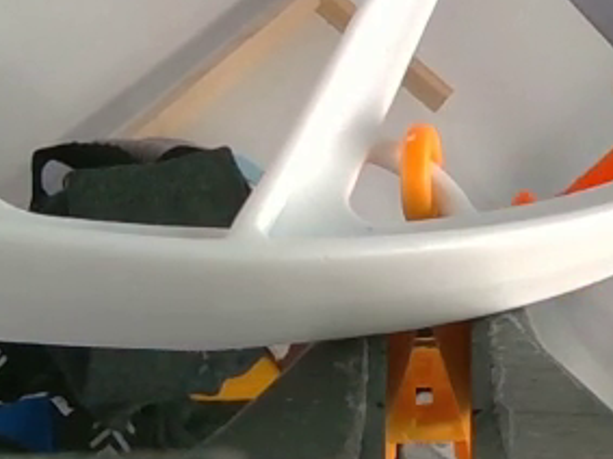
Tell me the distance from the viewpoint to the spot at x=397, y=330. Answer in a sentence. The depth is 117 mm.
Range to the spot at x=555, y=50? Tell me briefly. Estimated at 840 mm.
Guess how far the spot at x=18, y=111 is from the lens. Tell me briefly. 644 mm or so.
How far is the spot at x=364, y=289 from where the picture was taken? Answer in a sentence. The depth is 113 mm.
